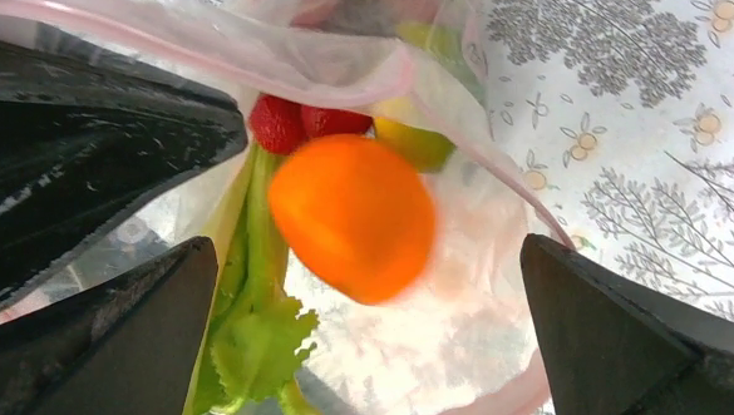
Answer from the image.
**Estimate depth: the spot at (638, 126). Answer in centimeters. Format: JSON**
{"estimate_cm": 29.7}

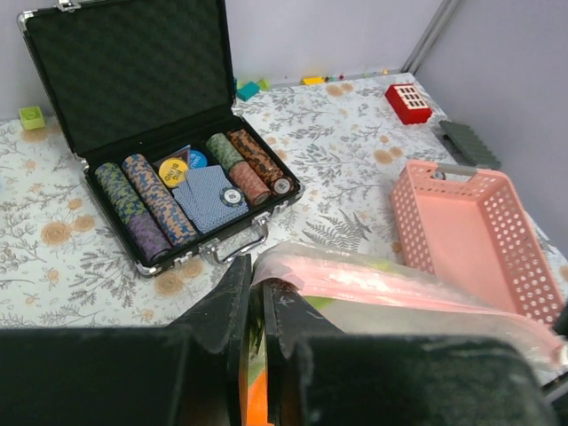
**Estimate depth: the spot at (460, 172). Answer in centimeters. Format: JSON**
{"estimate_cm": 71.4}

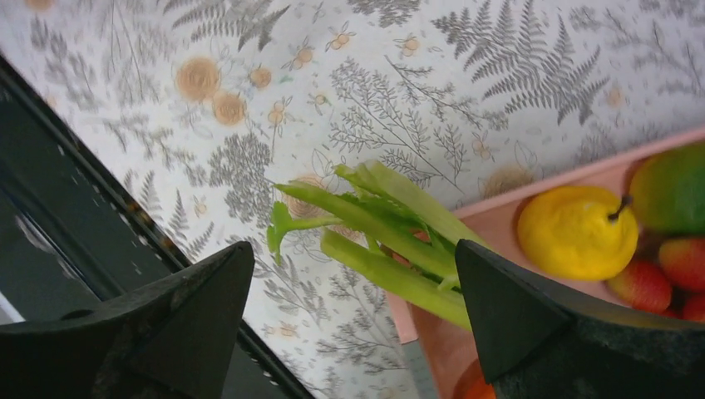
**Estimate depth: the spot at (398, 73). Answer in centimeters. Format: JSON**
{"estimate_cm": 31.3}

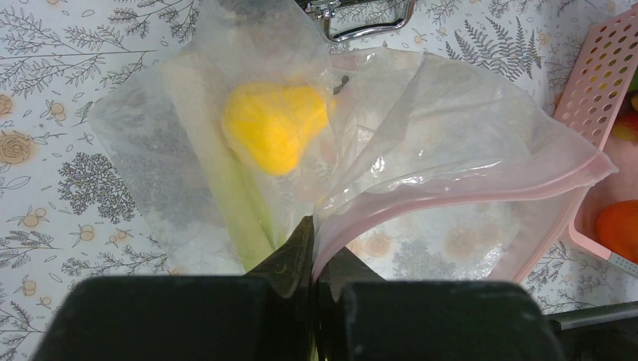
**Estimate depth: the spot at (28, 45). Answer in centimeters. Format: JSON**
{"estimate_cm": 28.8}

